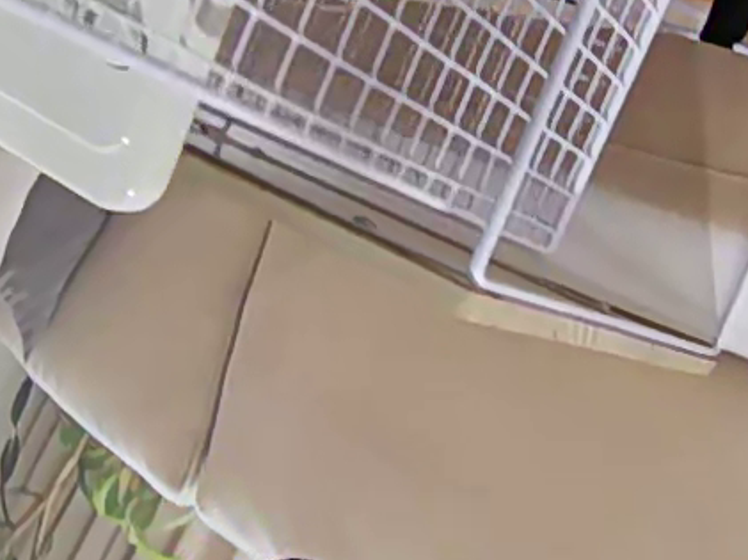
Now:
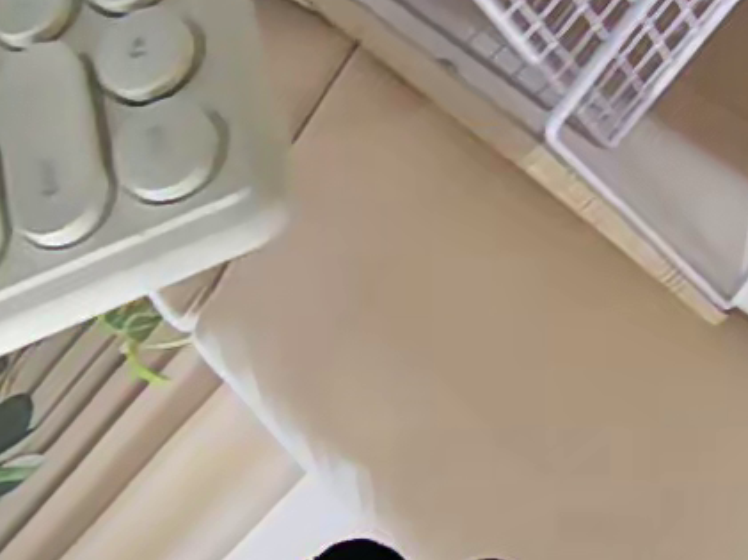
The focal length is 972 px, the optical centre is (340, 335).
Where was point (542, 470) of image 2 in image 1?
[577, 559]
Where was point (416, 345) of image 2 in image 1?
[418, 461]
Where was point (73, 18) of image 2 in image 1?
moved
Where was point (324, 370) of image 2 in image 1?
[333, 508]
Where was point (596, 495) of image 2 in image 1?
out of view
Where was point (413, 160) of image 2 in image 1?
[366, 278]
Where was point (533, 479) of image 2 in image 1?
out of view
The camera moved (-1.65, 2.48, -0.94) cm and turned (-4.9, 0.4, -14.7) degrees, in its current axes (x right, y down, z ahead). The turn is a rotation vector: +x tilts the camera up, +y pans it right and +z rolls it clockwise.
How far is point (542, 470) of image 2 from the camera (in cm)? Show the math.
In image 1: (577, 559)
Lens distortion: small
Corrected for the turn = (577, 559) rotated by (4.9, -0.4, 14.7) degrees = (513, 524)
Disparity in y = 524 - 470 = 54 px
Pixels from centre = 524 - 335 = 189 px
Depth = (focal length × move down - pixels from centre × move ahead) / disparity = (972 × 2.48 - 189 × (-0.94)) / 54 = (2410.56 - (-177.66)) / 54 = 2588.22 / 54 = 47.9 cm
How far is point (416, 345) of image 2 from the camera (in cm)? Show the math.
In image 1: (418, 461)
Lens distortion: small
Corrected for the turn = (418, 461) rotated by (4.9, -0.4, 14.7) degrees = (387, 393)
Disparity in y = 393 - 345 = 48 px
Pixels from centre = 393 - 335 = 58 px
Depth = (focal length × move down - pixels from centre × move ahead) / disparity = (972 × 2.48 - 58 × (-0.94)) / 48 = (2410.56 - (-54.52)) / 48 = 2465.08 / 48 = 51.4 cm
